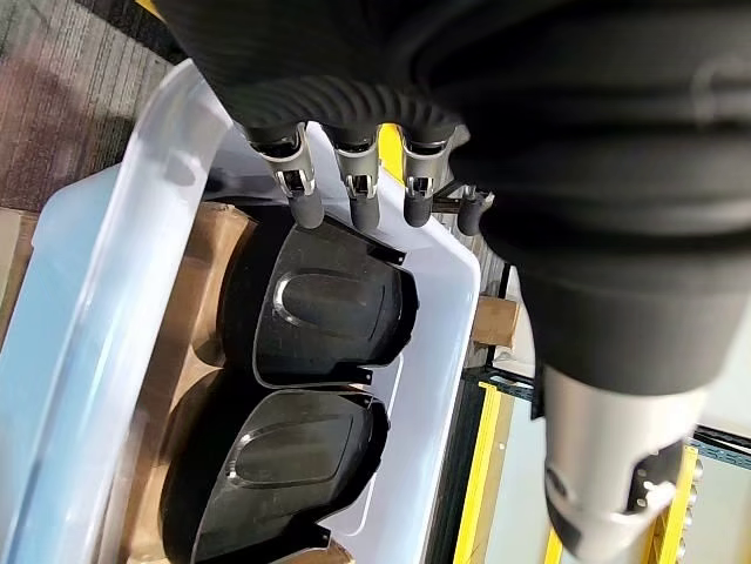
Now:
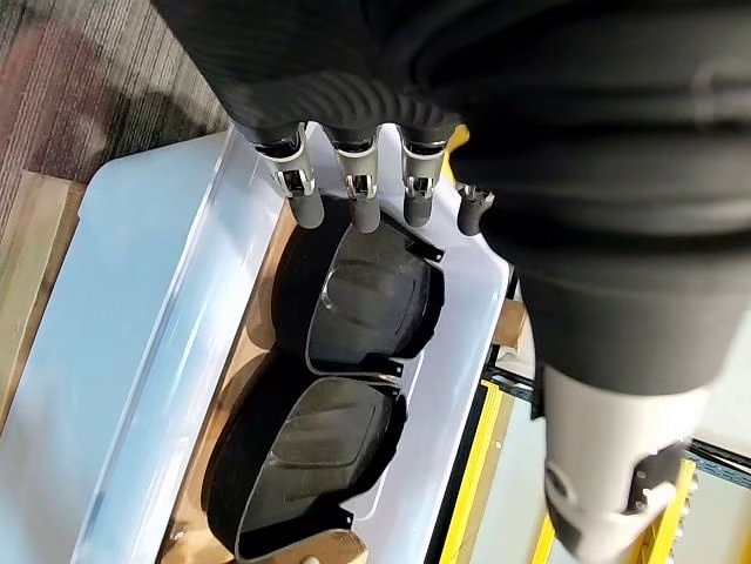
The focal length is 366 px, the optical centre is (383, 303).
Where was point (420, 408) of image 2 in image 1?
[403, 415]
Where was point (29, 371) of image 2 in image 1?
out of view
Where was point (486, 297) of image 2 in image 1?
[460, 298]
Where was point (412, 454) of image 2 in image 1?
[399, 462]
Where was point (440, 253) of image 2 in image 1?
[401, 255]
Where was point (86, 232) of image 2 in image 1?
[40, 261]
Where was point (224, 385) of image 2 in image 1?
[173, 407]
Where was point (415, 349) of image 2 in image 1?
[391, 355]
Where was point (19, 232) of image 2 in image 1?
out of view
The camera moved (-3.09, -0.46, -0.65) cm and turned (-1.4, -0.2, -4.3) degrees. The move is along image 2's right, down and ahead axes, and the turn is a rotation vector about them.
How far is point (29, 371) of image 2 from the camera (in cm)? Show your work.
In image 1: out of view, so can't triangulate
Depth ≈ 31.9 cm
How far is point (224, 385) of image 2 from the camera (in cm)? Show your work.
In image 1: (173, 407)
Lens distortion: small
With the camera's turn undone = (173, 407) rotated by (1.4, 0.2, 4.3) degrees = (169, 381)
Disparity in x = 169 - 224 = -55 px
Pixels from centre = 169 - 383 = -214 px
Depth = (focal length · move right - pixels from centre · move ahead) / disparity = (366 · (-3.09) - (-214) · (-0.65)) / (-55) = (-1130.94 - 139.1) / (-55) = -1270.04 / (-55) = 23.1 cm
